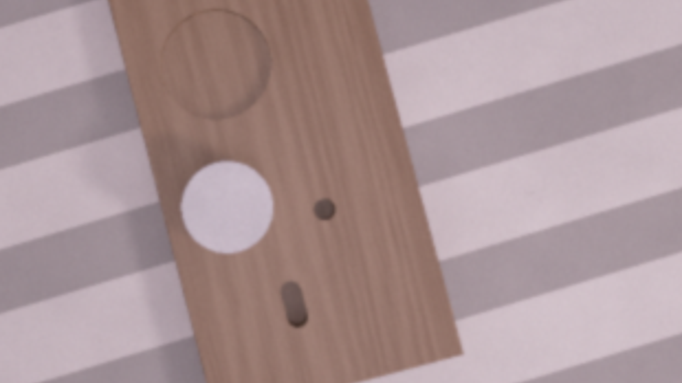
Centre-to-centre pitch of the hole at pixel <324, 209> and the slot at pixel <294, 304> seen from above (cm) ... 4
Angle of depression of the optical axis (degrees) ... 84
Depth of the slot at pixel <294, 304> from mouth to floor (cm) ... 1
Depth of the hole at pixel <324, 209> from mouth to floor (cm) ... 1
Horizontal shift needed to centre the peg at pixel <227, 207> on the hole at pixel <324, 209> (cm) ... 4
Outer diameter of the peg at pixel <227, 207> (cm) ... 3
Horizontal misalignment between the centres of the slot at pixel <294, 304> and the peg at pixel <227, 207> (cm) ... 4
